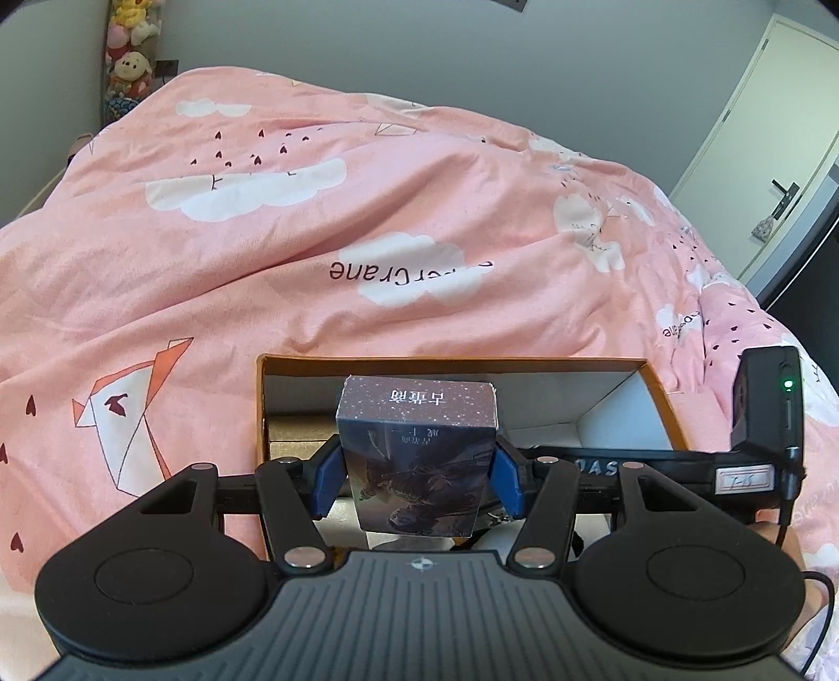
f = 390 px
In the real world, how wide is the grey box at (418, 443)? Report lengths in inches. A rough figure will do. Format: JSON
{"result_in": 2}
Guess how far the grey box at (418, 443) is from the lens. Report lengths in inches. A rough figure will do. Format: JSON
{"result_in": 5}
The pink bed cover at (251, 213) is how far from the camera? Report lengths in inches. A rough figure will do. Format: JSON
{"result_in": 13}
